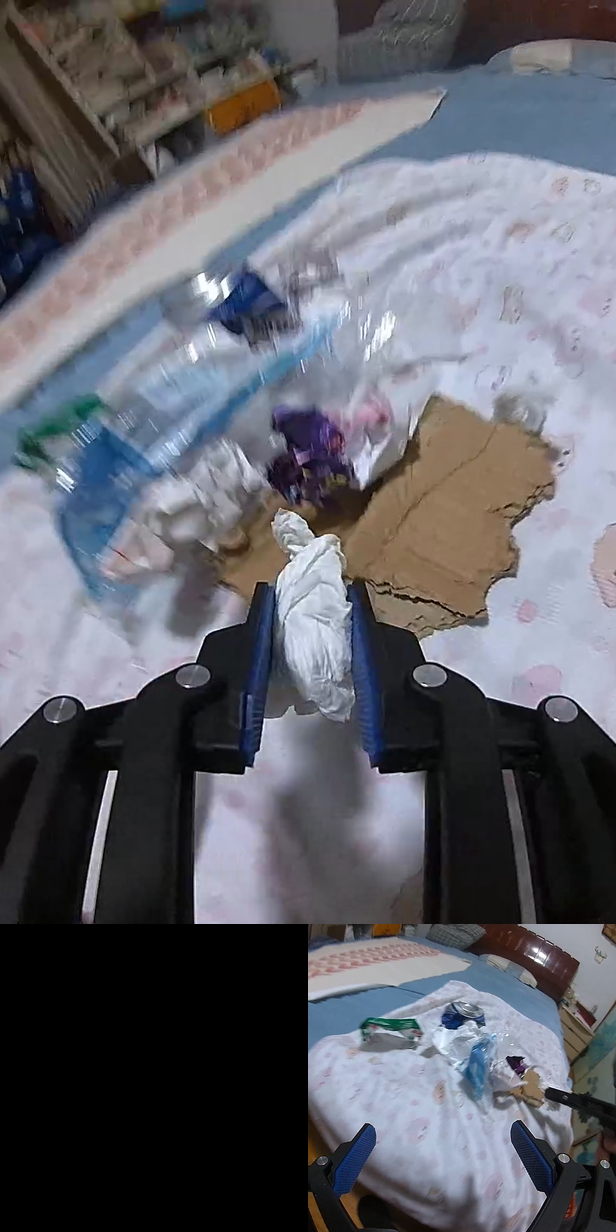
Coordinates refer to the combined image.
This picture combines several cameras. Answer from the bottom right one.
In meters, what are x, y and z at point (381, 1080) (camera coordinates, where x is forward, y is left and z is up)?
(0.199, 0.102, -0.004)

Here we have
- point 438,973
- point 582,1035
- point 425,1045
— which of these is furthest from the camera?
point 582,1035

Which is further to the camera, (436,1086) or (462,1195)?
(436,1086)

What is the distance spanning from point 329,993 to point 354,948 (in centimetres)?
80.7

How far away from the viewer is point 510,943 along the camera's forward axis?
1375 millimetres

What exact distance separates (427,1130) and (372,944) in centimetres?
137.4

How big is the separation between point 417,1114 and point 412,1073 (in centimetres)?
8.8

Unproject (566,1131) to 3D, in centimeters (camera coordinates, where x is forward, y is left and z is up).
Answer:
(30.5, -23.0, -11.2)

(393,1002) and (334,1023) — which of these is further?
(393,1002)

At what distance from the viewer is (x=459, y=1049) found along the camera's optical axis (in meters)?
0.306

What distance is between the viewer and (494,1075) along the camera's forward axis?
24.7 cm

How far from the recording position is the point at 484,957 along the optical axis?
1.373m

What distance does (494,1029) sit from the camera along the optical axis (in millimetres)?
490

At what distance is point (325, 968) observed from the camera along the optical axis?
1.383ft

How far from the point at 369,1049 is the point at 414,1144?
190 millimetres

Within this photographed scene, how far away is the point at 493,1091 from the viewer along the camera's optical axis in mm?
257

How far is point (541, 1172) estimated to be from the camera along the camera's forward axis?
0.232ft
